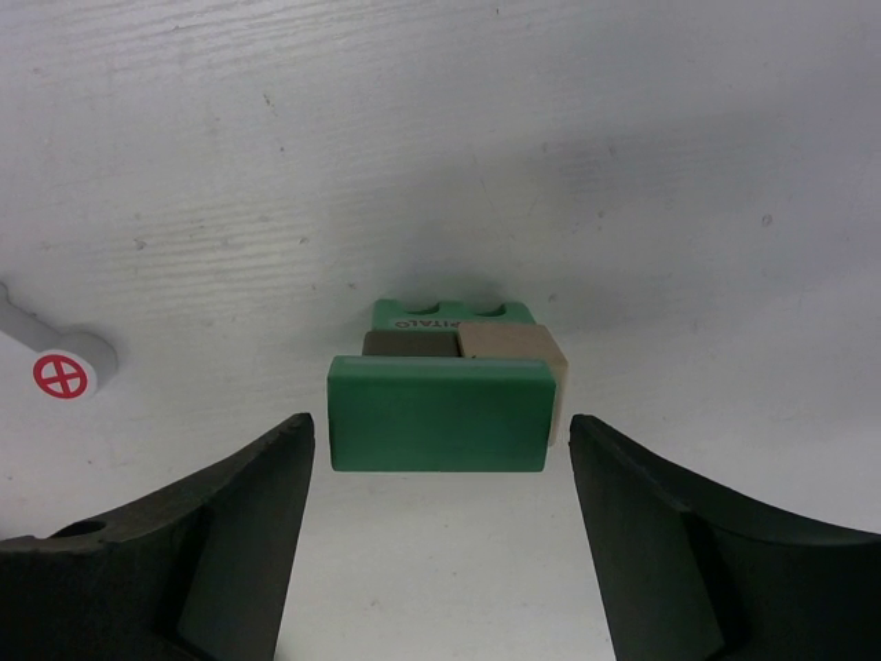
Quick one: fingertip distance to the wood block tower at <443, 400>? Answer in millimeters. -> 7 mm
